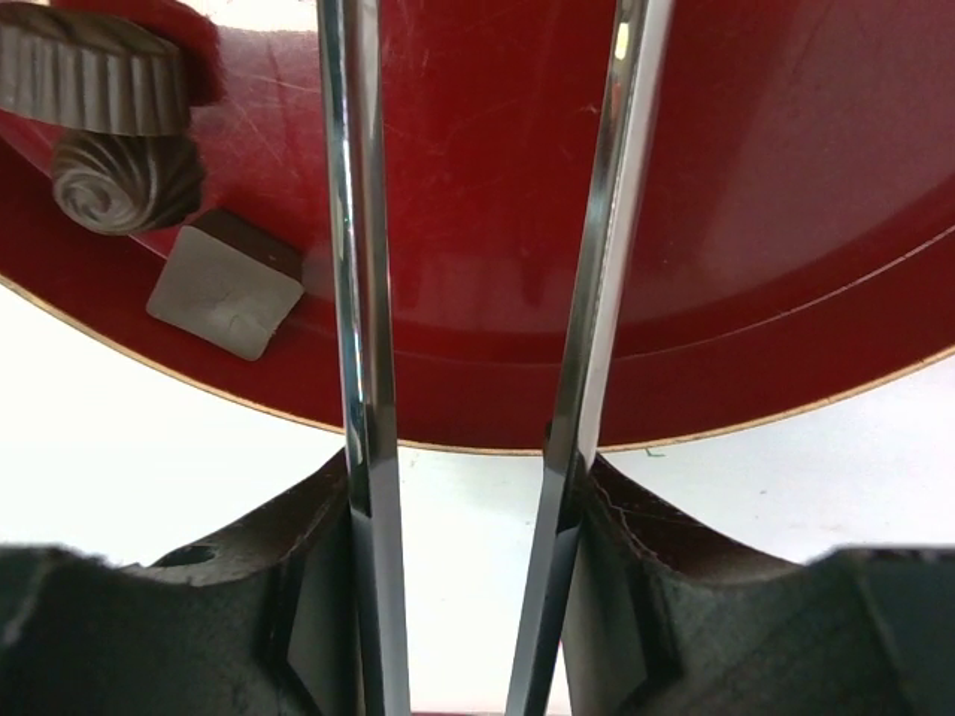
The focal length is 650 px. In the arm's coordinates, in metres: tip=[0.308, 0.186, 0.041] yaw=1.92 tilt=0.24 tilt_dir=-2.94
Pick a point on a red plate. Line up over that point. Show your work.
Red plate: pixel (879, 193)
Going straight down, the gripper lands at: (464, 358)
Offset right in the picture ≈ 0.096 m
Offset up in the picture ≈ 0.045 m
Picture right, in the arm's axes = (cos(yaw), sin(yaw)) = (cos(1.92), sin(1.92)) = (-0.342, 0.940)
Picture up, in the arm's axes = (-sin(yaw), cos(yaw)) = (-0.940, -0.342)
Move = offset right × picture right + offset up × picture up = 0.096 × (-0.342, 0.940) + 0.045 × (-0.940, -0.342) = (-0.075, 0.075) m
Goal = tip + move = (0.308, 0.186) + (-0.075, 0.075) = (0.233, 0.261) m
Distance to move = √((-0.075)² + 0.075²) = 0.106 m
Already lined up (within 0.02 m)? 0.106 ≥ 0.02, so no
